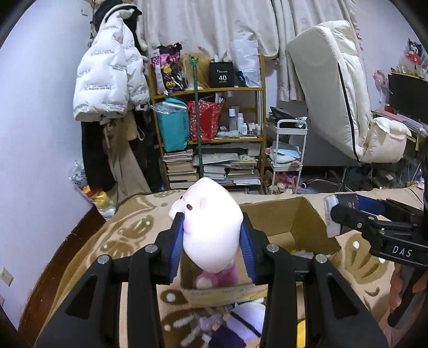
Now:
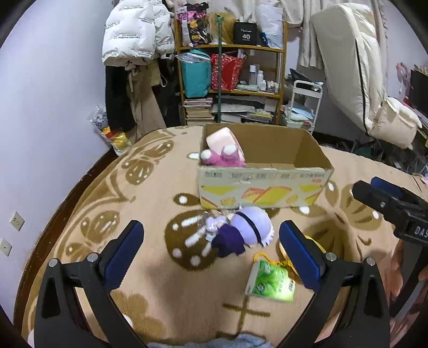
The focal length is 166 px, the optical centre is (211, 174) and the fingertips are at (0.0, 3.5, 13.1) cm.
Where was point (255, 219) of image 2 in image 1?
[254, 322]
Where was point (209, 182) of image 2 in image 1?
[197, 297]
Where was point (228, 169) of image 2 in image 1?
[218, 289]
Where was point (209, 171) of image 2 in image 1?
[196, 292]
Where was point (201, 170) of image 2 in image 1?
[184, 291]
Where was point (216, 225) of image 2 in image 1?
[212, 326]
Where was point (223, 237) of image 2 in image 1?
[221, 342]
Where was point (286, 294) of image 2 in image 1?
out of view
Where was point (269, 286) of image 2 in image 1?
out of view
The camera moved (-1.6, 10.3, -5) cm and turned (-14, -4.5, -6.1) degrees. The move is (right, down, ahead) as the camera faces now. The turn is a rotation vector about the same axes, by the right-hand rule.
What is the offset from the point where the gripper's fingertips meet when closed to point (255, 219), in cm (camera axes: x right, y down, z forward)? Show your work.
Same point in image 1: (254, 322)
Lens distortion: too large to triangulate
Depth ≈ 25.5 cm
Right of the camera ≈ 7.2 cm
Down from the camera ≈ 7.2 cm
From the fingertips = (right, down, depth) - fingertips = (7.2, 7.2, 25.5) - (0.0, 3.5, 13.1) = (7.2, 3.7, 12.4) cm
Would the fingertips close on that exact spot? no
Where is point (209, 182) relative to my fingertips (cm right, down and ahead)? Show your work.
Same point in image 1: (197, 297)
Lens distortion: too large to triangulate
Depth ≈ 26.6 cm
Right of the camera = (x - centre x) * depth / focal length = (209 - 211) * 26.6 / 166 = -0.3 cm
Down from the camera = (y - centre y) * depth / focal length = (182 - 174) * 26.6 / 166 = 1.3 cm
From the fingertips = (right, down, depth) - fingertips = (-0.3, 1.3, 26.6) - (0.0, 3.5, 13.1) = (-0.3, -2.2, 13.5) cm
Would the fingertips close on that exact spot? no
